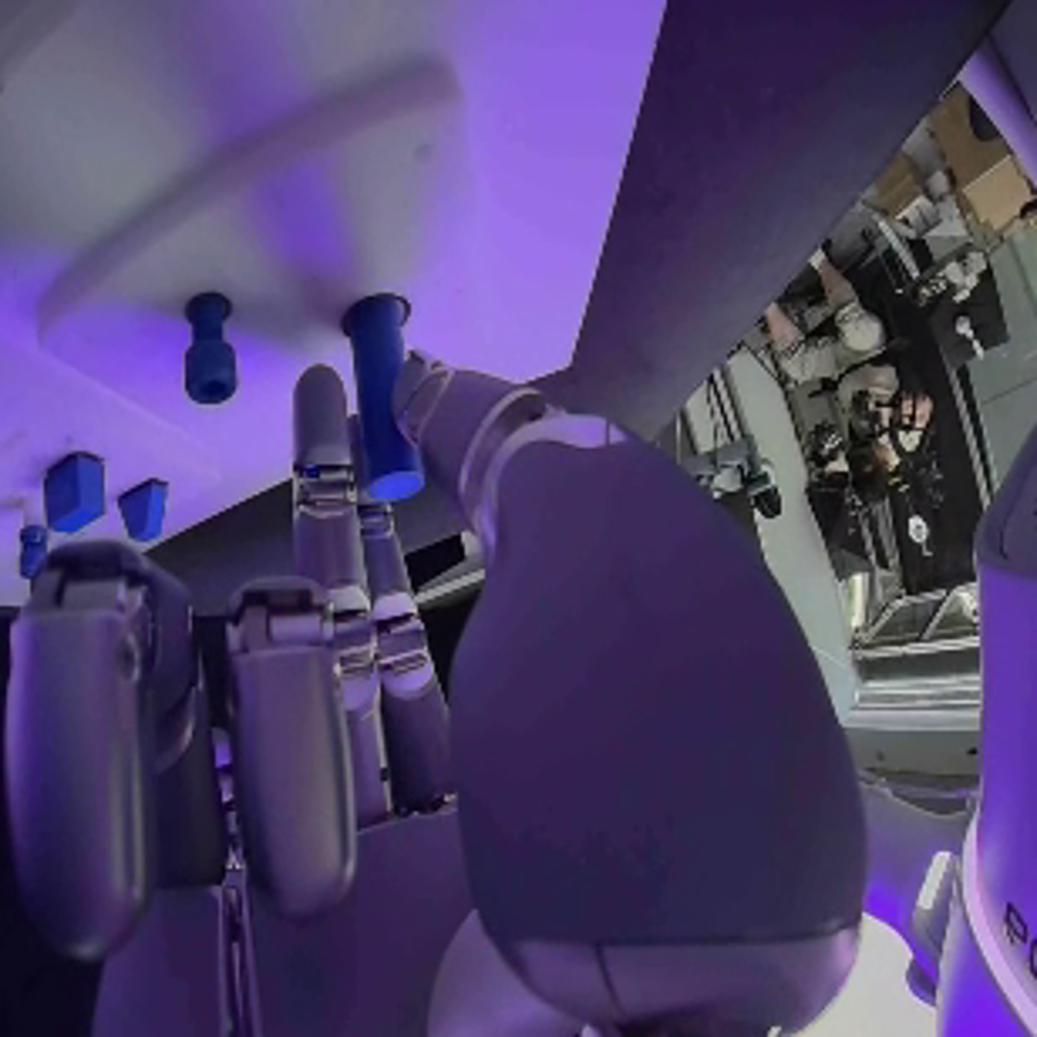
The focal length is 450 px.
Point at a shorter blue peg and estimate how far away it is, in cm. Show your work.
Location: (210, 345)
Edges: (210, 294), (210, 405)
Size in the image = 405 − 294 = 111 px
Physical size ≈ 2.2 cm
Depth = focal length × physical size ÷ size in the image = 450 × 2.2 ÷ 111 = 8.9 cm
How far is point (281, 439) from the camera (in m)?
0.180
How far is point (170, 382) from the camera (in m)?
0.113
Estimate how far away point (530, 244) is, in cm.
13.1
